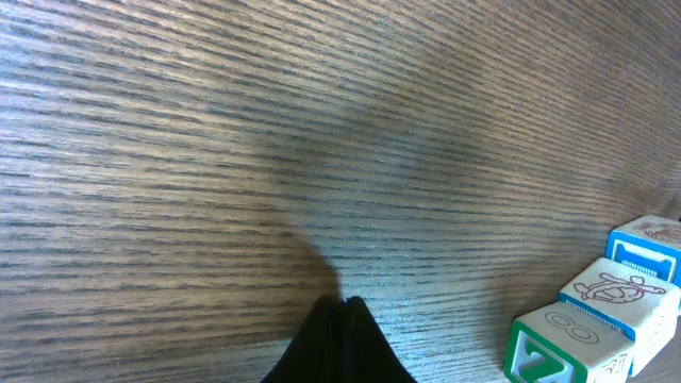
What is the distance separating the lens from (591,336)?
13.0 centimetres

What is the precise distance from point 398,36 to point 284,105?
0.04m

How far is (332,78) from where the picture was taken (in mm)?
82

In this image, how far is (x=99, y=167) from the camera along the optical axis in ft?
0.22

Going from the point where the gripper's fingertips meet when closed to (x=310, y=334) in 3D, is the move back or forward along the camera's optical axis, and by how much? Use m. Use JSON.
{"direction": "back", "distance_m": 0.025}

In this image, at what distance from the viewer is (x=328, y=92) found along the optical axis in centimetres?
8.2

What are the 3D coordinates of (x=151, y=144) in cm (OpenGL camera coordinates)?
(-3.8, 1.0, -6.9)

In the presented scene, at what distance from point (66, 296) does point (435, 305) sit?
103mm

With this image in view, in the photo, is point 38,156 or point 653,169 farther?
point 653,169

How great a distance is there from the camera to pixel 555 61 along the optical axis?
0.376 ft

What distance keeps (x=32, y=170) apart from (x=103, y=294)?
0.03m

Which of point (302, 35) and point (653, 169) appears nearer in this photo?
point (302, 35)

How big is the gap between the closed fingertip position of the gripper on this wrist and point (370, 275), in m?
0.01

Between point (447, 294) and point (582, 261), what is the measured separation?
82mm

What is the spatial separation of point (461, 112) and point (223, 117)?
6.7 cm

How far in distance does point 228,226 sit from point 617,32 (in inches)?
5.93

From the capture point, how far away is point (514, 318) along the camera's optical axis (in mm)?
143

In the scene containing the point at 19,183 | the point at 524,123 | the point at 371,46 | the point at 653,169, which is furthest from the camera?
the point at 653,169

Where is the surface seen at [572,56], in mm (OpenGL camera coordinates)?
(80, 47, -118)

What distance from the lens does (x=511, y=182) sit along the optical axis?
0.12 meters

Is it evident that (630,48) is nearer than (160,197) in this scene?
No

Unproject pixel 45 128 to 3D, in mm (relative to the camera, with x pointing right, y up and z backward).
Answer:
(-53, 11, -61)

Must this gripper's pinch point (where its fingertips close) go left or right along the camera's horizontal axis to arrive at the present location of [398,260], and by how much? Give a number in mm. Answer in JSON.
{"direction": "right", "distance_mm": 18}

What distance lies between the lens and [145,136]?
0.07 metres

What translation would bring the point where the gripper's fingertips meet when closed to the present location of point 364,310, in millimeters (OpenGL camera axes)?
(6, 6, 13)

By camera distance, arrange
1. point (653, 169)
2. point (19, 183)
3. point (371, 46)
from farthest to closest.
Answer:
point (653, 169) > point (371, 46) > point (19, 183)

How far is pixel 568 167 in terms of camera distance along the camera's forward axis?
133mm
